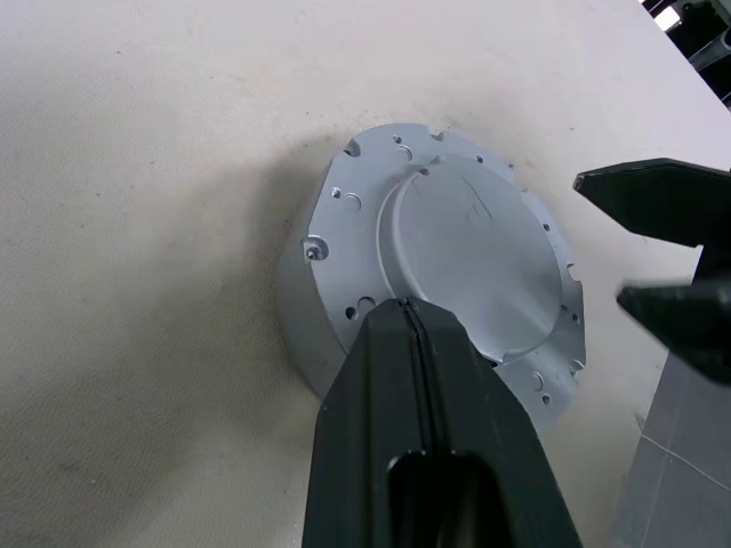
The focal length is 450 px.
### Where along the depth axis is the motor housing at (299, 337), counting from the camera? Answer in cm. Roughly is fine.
About 11 cm

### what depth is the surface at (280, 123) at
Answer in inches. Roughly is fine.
About 6 in

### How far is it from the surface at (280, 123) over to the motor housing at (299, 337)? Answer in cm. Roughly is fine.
About 8 cm

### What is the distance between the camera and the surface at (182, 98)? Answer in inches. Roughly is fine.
About 5 in

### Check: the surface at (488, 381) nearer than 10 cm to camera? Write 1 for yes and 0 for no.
1

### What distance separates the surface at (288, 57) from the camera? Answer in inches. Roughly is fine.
About 7 in

